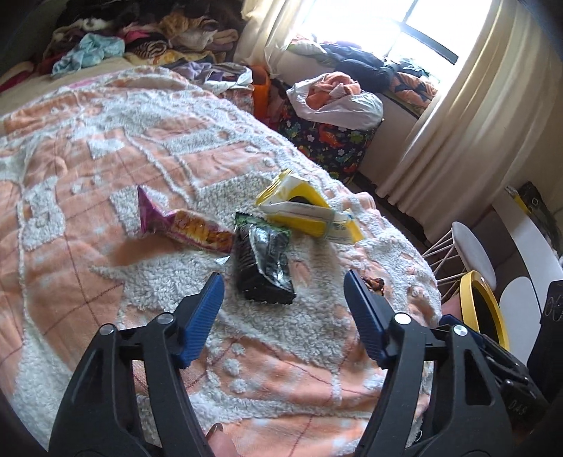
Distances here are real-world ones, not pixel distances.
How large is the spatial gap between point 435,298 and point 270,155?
30.2cm

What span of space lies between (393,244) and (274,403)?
0.790ft

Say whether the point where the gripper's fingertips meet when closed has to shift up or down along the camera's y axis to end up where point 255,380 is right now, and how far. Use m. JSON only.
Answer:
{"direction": "down", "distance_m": 0.065}

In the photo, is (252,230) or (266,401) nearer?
(266,401)

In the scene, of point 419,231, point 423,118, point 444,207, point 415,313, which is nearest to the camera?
point 415,313

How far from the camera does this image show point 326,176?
1.005 ft

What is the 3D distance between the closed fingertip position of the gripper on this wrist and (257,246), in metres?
0.038

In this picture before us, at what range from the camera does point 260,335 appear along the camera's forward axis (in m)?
0.133

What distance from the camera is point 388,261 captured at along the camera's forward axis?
24.2 centimetres

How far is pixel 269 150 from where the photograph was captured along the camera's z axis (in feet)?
0.893

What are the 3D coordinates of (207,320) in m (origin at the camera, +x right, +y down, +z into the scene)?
(-0.032, 0.042, 0.082)

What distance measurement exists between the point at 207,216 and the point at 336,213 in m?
0.117

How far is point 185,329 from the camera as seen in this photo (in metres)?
0.064

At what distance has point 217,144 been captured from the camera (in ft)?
0.806

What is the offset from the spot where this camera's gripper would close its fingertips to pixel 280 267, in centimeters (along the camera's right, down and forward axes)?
(-0.1, -0.1, 3.5)

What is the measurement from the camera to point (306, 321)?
0.503 feet

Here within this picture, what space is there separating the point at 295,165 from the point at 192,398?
26.8 cm

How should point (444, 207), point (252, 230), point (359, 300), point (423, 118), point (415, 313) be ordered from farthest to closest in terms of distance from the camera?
1. point (444, 207)
2. point (423, 118)
3. point (415, 313)
4. point (252, 230)
5. point (359, 300)

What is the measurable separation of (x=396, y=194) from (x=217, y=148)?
4.059ft

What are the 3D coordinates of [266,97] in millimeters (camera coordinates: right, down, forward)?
(-105, -878, 1327)

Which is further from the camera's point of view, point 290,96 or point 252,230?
point 290,96

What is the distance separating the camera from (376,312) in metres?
0.078

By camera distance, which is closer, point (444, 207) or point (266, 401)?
point (266, 401)

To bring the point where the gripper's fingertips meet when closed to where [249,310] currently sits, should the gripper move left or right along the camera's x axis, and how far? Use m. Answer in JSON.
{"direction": "left", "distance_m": 0.022}

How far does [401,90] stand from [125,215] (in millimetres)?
1475

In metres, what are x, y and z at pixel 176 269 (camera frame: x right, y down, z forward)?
(-0.073, 0.032, 0.136)

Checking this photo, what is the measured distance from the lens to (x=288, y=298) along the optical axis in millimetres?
152
